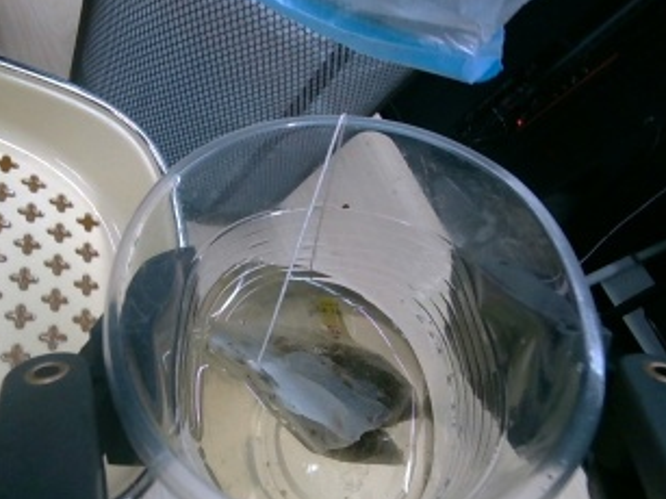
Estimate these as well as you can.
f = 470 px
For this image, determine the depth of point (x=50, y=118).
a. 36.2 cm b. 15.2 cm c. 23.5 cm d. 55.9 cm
b
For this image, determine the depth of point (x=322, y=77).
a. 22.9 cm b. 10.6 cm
a
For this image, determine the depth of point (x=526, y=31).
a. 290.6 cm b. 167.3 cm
b
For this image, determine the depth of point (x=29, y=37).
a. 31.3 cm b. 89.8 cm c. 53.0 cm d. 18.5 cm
a
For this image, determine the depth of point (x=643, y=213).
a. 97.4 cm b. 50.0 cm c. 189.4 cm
c
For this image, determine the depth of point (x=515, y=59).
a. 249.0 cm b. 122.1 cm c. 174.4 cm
c
